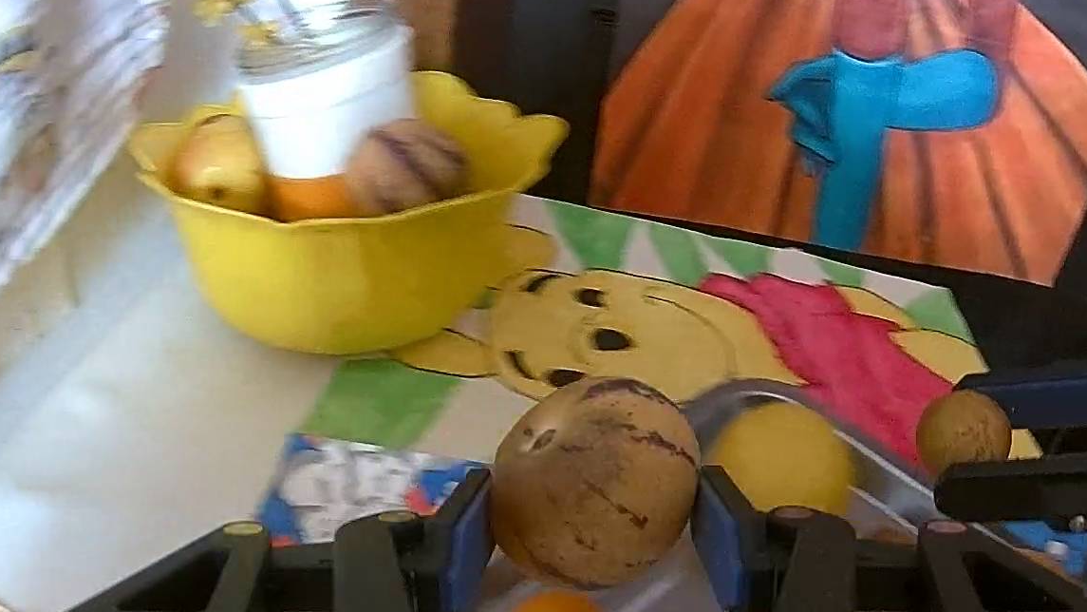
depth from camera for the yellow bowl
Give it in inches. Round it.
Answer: 12 inches
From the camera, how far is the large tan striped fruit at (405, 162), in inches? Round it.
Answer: 10 inches
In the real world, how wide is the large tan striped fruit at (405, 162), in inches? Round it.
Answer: 2 inches
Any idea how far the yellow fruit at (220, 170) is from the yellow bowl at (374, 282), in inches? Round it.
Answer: 4 inches
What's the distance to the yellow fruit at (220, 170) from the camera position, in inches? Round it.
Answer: 12 inches
